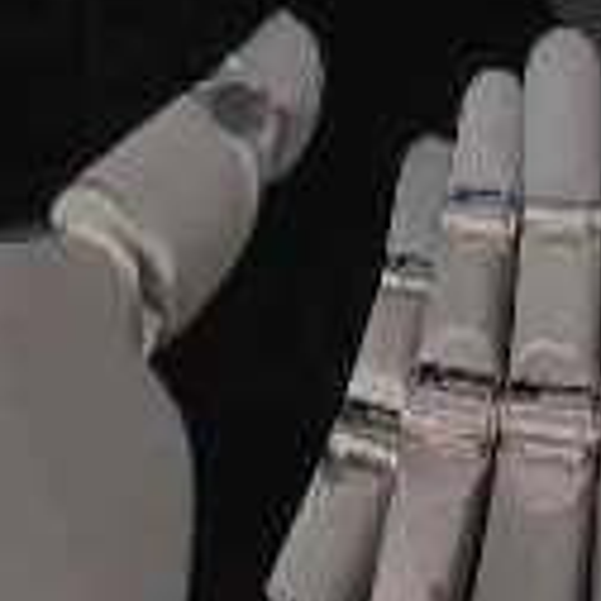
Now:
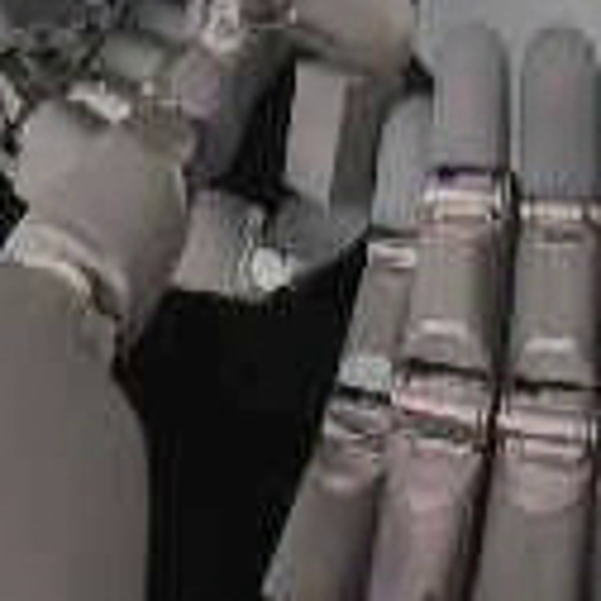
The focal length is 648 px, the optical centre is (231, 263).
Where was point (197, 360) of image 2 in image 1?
out of view
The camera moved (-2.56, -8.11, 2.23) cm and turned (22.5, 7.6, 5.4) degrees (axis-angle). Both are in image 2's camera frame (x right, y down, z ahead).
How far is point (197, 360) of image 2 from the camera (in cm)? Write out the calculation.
In image 1: out of view, so can't triangulate
Depth ≈ 76.4 cm
